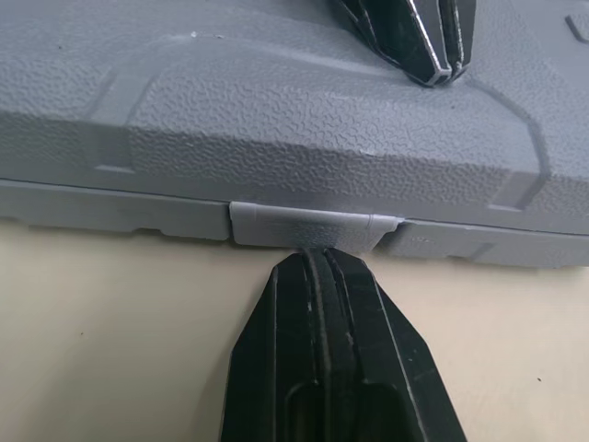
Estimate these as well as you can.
**Question:** The spot at [492, 35] or the spot at [464, 15], farther from camera? Format: JSON
**Answer:** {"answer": "spot at [492, 35]"}

**Question:** Relative to the camera, is the spot at [239, 267] nearer than the spot at [548, 191]? Format: JSON
**Answer:** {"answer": false}

**Question:** Distance from the small latch near [313, 225] to the spot at [25, 135] in inches? Roughly is fine. Format: JSON
**Answer:** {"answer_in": 2}

**Question:** distance the spot at [492, 35] and the spot at [548, 191]
Report lengths in inches. Roughly is fine. Format: JSON
**Answer:** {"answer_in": 2}

